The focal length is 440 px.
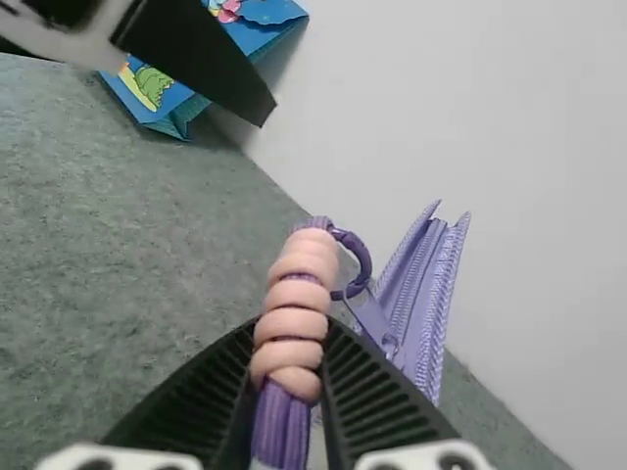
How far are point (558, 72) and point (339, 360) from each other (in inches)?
17.08

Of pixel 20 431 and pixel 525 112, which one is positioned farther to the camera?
pixel 525 112

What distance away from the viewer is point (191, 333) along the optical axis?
32.8cm

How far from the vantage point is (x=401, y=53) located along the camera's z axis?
0.517m

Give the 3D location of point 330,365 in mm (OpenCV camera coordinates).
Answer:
(2, 30, 101)

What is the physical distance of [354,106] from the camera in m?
0.567

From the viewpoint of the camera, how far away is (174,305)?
1.114ft

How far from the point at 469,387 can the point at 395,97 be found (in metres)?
0.334

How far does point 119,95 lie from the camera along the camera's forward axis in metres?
0.515

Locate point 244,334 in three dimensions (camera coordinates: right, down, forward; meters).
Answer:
(-0.020, 0.025, 0.112)

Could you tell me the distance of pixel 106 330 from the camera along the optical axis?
0.980ft

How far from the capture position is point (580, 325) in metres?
0.456

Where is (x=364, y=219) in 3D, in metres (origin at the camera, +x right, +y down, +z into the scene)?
(0.056, -0.021, 0.587)

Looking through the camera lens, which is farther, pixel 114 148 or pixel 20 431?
pixel 114 148

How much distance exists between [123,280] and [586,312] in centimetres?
43.6

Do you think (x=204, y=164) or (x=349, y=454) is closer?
(x=349, y=454)

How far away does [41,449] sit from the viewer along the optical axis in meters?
0.232

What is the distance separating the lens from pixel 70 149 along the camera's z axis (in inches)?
16.26

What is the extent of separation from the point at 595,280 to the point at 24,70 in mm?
629

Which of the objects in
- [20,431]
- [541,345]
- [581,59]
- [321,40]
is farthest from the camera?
[321,40]

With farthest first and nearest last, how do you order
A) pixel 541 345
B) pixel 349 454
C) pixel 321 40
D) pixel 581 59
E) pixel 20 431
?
1. pixel 321 40
2. pixel 541 345
3. pixel 581 59
4. pixel 20 431
5. pixel 349 454

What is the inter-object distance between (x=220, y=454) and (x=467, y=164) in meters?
0.470

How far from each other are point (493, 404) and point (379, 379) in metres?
0.393
